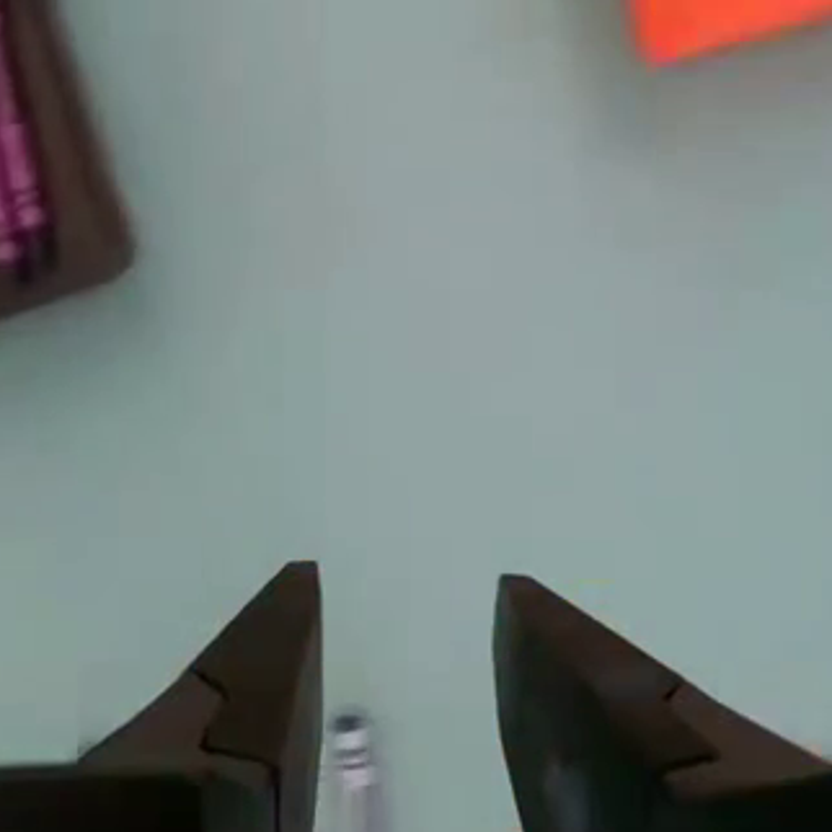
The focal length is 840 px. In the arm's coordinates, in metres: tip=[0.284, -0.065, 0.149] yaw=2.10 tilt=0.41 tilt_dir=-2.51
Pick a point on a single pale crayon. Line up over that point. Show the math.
Single pale crayon: pixel (360, 815)
Going straight down, the gripper lands at: (392, 551)
Offset right in the image ≈ -0.010 m
Offset up in the image ≈ -0.078 m
Image right, in the arm's axes = (cos(yaw), sin(yaw)) = (cos(2.10), sin(2.10)) = (-0.505, 0.863)
Image up, in the arm's axes = (-sin(yaw), cos(yaw)) = (-0.863, -0.505)
Move = offset right × image right + offset up × image up = -0.010 × (-0.505, 0.863) + (-0.078) × (-0.863, -0.505) = (0.072, 0.031) m
New position = tip + move = (0.284, -0.065) + (0.072, 0.031) = (0.356, -0.034) m
Distance to move = √(0.072² + 0.031²) = 0.078 m
Lined up before the move (within 0.02 m)? 0.078 ≥ 0.02, so no
